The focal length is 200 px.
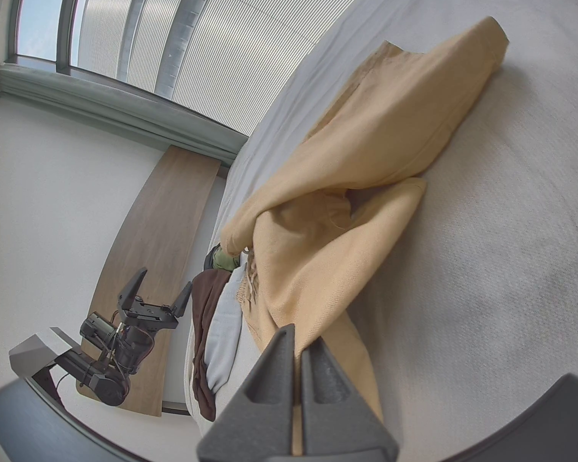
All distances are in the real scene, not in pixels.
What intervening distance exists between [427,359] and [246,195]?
60.3cm

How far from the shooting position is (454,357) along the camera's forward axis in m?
0.083

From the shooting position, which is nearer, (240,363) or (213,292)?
(240,363)

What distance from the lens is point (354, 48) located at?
1.004 ft

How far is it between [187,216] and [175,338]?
2.103 ft

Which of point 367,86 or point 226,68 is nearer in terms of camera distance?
point 367,86

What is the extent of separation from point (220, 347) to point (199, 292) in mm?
218

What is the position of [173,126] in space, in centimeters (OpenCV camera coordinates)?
(-73.0, -64.7, 104.5)

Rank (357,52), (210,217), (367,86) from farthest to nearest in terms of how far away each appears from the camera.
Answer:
(210,217)
(357,52)
(367,86)

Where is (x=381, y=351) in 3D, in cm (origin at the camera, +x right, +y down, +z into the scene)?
(6.9, 9.2, 12.8)

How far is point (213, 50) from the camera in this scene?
2.666 feet

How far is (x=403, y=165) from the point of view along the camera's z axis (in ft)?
0.412

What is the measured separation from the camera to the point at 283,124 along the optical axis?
526 mm

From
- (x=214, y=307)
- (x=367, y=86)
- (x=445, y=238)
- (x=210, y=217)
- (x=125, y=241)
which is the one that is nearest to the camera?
(x=445, y=238)

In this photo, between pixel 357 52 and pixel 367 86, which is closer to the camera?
pixel 367 86

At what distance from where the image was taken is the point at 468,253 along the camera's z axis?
0.096 metres

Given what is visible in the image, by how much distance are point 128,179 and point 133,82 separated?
26.60 inches

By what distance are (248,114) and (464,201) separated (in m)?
1.334

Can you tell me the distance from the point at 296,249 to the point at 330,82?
15.50 inches

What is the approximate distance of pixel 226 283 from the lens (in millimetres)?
436

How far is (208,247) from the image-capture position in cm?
95.1

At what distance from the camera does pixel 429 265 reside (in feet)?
0.386

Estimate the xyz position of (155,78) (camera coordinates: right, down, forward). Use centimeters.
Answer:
(-86.9, -95.7, 91.0)
